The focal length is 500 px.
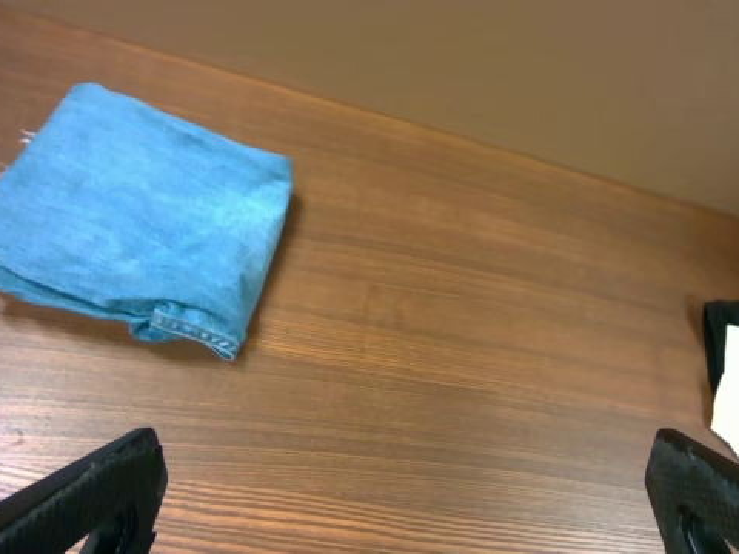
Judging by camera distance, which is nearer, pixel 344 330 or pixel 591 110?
pixel 344 330

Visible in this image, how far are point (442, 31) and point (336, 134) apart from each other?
17.9 cm

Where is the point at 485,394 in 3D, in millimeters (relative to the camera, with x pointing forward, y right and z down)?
(509, 121, 122)

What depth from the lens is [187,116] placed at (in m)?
0.603

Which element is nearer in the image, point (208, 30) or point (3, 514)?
point (3, 514)

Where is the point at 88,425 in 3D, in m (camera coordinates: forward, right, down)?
(0.413, -0.222, 0.118)

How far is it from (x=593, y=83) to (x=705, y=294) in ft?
1.108

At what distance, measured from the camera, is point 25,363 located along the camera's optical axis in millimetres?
426

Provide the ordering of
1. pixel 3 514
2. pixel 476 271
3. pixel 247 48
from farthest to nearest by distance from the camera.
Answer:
1. pixel 247 48
2. pixel 476 271
3. pixel 3 514

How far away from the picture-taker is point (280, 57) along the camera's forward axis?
2.092 ft

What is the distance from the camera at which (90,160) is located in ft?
1.563

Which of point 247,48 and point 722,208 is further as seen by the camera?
point 722,208

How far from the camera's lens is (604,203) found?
71.2cm

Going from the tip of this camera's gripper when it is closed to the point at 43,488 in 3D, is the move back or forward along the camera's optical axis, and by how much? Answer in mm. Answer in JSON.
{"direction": "back", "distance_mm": 22}

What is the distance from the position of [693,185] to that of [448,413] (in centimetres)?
56.5

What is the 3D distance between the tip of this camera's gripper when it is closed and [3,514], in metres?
0.060

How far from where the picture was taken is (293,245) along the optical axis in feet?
1.794

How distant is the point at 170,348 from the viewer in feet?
1.507

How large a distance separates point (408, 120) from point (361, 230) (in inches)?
8.33

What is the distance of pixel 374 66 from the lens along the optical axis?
631 millimetres

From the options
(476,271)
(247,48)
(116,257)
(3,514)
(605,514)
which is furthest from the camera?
(247,48)

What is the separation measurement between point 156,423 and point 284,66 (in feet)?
1.490

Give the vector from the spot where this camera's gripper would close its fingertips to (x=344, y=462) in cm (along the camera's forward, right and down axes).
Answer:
(34.7, -2.9, 13.0)

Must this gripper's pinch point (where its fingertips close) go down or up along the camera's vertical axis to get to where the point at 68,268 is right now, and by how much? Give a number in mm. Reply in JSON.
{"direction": "up", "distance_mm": 41}

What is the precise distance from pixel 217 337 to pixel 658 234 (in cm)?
63.2

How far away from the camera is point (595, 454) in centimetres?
50.2

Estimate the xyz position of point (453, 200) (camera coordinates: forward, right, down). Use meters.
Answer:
(0.639, 0.109, -0.098)
